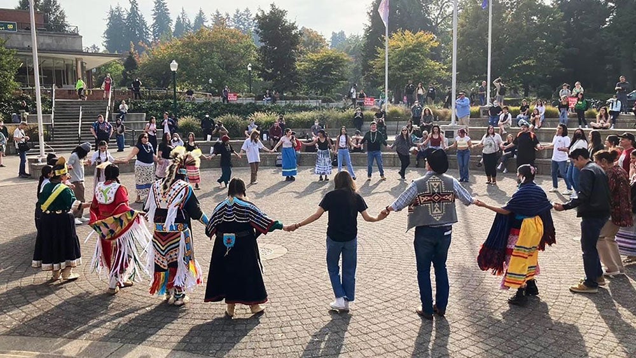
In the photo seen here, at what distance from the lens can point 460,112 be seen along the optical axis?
20500 mm

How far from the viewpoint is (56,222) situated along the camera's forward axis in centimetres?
680

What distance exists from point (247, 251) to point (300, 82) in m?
38.4

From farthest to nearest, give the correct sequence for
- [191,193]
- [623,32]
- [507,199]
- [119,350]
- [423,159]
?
[623,32] → [423,159] → [507,199] → [191,193] → [119,350]

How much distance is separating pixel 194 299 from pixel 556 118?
21678 millimetres

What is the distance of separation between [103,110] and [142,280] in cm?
2622

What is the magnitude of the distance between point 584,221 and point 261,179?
37.6 ft

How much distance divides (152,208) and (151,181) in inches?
252

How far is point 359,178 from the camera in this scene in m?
16.4

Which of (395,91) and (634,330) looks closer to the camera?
(634,330)

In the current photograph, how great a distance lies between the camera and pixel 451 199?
5535 millimetres

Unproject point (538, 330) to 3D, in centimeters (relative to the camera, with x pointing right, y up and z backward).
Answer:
(230, -158, -528)

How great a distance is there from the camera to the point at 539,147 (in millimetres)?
13305

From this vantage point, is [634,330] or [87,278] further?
[87,278]

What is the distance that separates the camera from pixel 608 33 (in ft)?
129

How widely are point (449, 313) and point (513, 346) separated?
0.92 metres

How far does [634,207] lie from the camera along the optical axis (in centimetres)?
726

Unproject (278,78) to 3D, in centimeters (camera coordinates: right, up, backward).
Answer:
(-335, 846, -4266)

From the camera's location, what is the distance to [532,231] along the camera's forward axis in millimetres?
5785

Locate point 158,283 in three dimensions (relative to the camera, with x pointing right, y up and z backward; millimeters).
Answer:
(-1915, -1262, -6090)

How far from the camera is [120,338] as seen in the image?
525 cm

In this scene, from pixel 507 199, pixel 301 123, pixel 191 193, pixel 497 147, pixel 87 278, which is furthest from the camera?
pixel 301 123

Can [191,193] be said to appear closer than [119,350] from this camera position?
No
